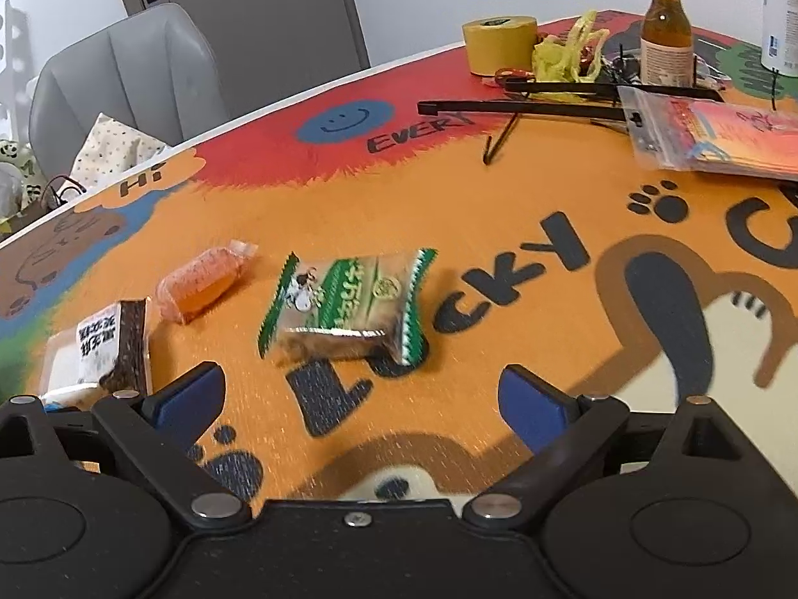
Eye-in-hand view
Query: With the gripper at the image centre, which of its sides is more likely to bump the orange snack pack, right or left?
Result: left
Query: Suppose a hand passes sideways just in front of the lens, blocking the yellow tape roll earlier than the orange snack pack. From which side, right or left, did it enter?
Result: right
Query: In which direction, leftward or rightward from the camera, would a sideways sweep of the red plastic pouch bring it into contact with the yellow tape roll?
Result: leftward
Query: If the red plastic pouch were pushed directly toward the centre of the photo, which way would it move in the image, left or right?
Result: left
